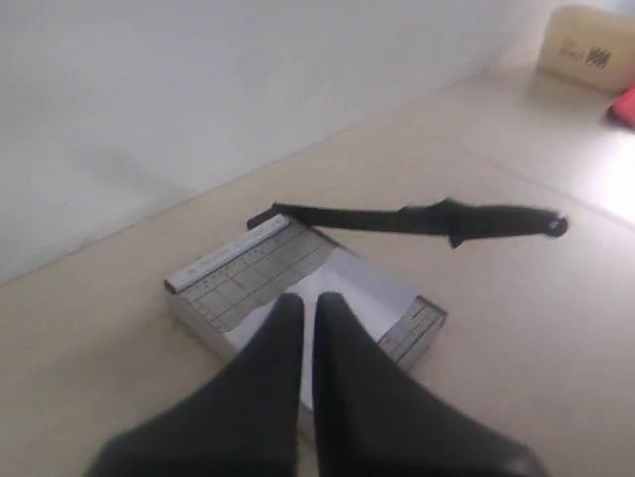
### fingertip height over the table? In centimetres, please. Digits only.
30.3

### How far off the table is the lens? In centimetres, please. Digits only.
40.0

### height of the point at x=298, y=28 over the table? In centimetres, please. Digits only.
19.8

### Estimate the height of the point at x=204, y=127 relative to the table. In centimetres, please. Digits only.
10.2

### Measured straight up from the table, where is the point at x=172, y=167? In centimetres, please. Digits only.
6.2

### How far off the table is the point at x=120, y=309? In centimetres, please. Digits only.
0.0

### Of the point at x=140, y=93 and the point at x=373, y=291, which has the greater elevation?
point at x=140, y=93

